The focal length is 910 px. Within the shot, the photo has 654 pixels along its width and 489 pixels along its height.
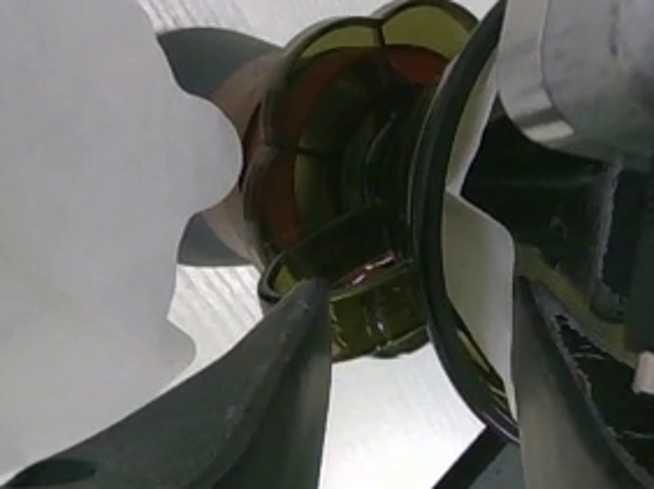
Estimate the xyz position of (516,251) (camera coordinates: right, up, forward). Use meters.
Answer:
(0.036, -0.001, 0.171)

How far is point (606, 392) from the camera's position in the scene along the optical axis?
9.4 cm

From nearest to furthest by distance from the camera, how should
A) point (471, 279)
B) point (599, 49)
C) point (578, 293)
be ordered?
point (599, 49)
point (578, 293)
point (471, 279)

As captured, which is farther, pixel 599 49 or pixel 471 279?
pixel 471 279

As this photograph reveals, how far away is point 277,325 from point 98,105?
52mm

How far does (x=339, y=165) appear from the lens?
22.9cm

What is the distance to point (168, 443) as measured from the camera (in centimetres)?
8.6

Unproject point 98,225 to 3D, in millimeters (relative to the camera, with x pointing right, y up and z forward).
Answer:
(-38, 3, 157)

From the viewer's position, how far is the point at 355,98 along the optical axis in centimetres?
22.9

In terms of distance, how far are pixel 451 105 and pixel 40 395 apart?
90mm

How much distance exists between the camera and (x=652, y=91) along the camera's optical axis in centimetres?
6.1

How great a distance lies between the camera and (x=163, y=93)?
5.68 inches

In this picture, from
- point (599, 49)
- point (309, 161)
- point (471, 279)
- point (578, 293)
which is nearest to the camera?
point (599, 49)

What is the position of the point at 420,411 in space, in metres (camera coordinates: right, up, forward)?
(0.046, -0.080, 0.438)

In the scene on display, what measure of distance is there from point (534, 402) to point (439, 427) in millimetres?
338

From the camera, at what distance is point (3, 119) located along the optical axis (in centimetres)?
16.3

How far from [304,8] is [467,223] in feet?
0.712

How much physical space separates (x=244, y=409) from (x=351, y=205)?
13.5 cm

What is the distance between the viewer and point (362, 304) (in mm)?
202

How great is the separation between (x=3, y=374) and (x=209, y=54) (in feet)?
0.673

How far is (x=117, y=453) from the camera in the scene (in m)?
0.084

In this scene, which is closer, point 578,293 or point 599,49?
point 599,49
